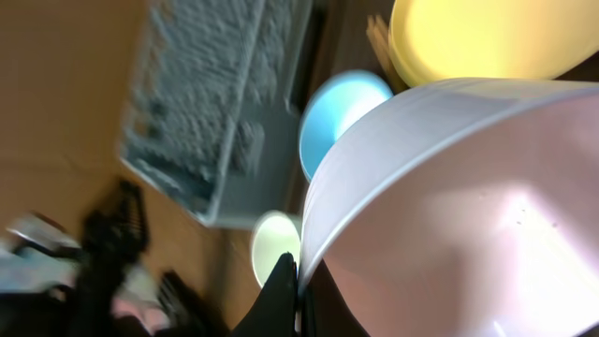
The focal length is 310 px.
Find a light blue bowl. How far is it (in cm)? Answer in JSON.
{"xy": [354, 92], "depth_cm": 31.7}
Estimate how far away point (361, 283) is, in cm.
13.6
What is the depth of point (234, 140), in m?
0.36
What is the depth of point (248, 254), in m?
0.46
